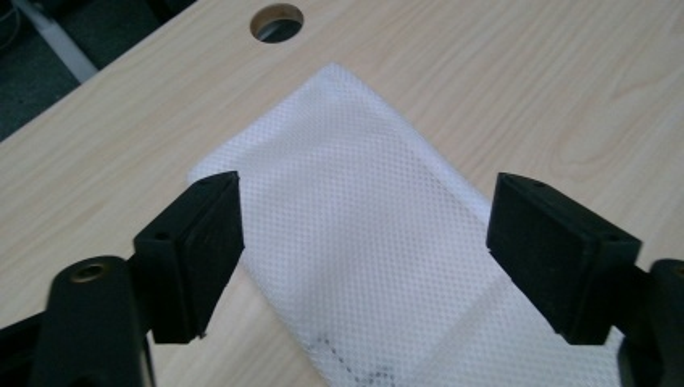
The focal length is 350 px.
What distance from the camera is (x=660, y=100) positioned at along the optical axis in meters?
0.258

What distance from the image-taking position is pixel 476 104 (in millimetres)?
267

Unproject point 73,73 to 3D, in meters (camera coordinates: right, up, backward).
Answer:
(-0.874, 0.392, -1.129)

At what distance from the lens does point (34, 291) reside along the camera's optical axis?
232 mm

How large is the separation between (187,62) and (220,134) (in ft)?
0.280

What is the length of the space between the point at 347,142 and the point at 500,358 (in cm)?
17.0

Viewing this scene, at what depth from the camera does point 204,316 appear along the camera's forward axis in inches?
3.07

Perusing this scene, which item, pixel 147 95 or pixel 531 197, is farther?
pixel 147 95

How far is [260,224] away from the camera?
241 mm

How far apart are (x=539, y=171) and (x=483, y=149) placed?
41 millimetres

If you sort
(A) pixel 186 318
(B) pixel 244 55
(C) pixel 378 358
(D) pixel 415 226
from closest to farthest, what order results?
(A) pixel 186 318 < (C) pixel 378 358 < (D) pixel 415 226 < (B) pixel 244 55

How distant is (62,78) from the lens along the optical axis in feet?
3.750

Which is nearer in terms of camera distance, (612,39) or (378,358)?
(378,358)

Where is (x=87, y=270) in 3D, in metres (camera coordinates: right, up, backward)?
(-0.050, -0.015, -0.068)

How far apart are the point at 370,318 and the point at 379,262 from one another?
3.5 centimetres

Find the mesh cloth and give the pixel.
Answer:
(355, 162)

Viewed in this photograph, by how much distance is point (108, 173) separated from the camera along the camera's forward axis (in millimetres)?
264

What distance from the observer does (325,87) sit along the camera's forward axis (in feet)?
0.916
